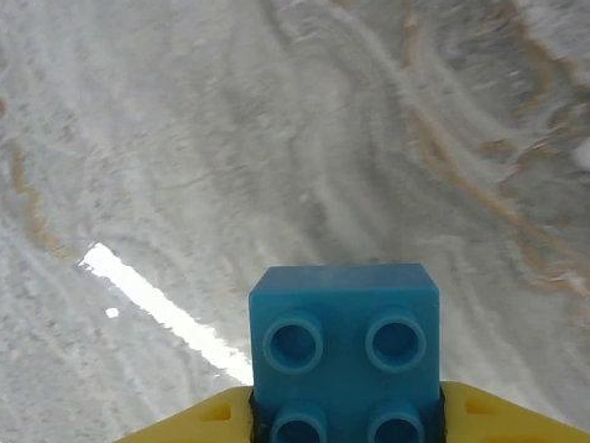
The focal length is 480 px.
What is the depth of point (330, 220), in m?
0.140
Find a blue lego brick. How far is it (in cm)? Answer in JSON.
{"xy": [349, 423], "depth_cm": 8.2}
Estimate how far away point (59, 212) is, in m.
0.139
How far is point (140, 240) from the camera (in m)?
0.141
